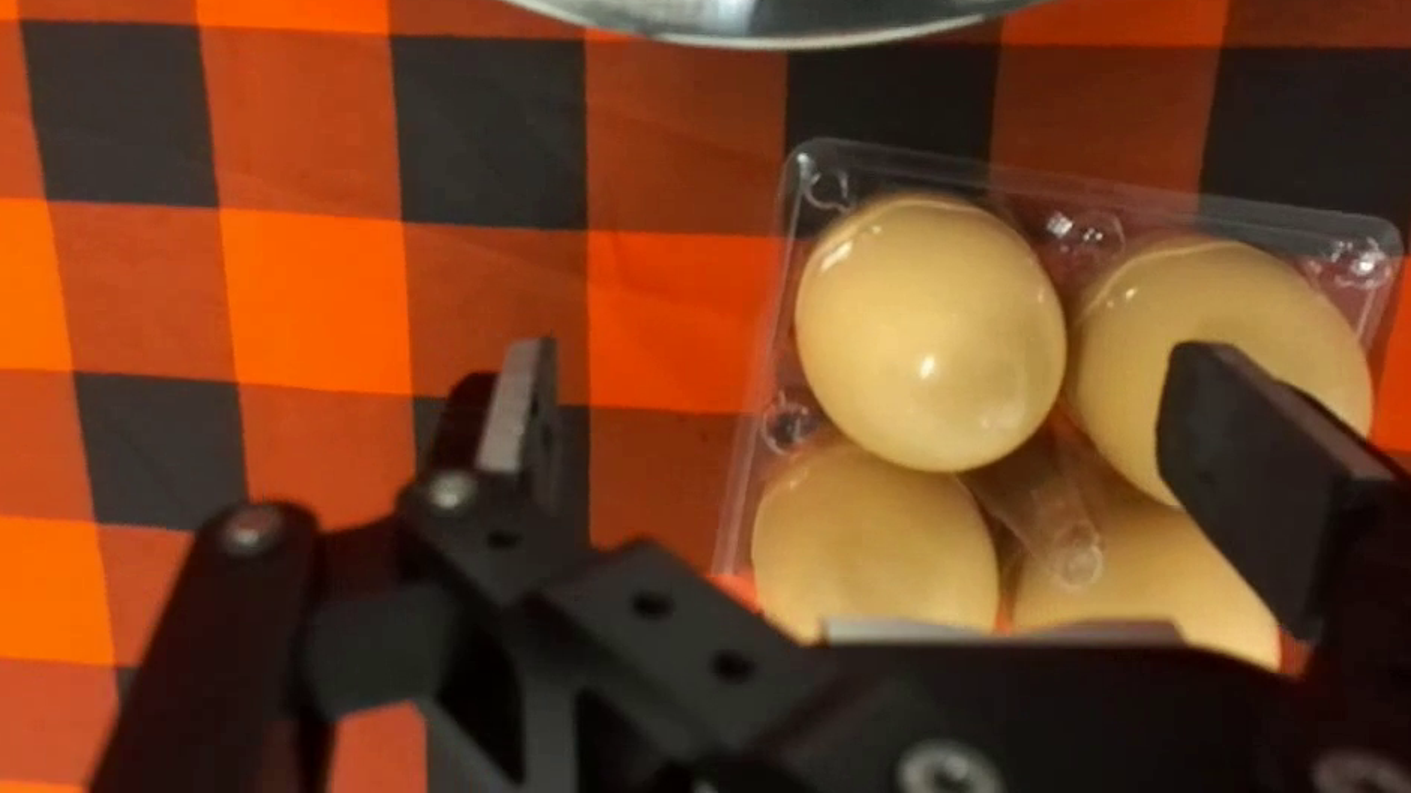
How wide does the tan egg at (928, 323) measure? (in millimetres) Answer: ~42 mm
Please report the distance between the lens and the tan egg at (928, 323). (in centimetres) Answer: ~17.4 cm
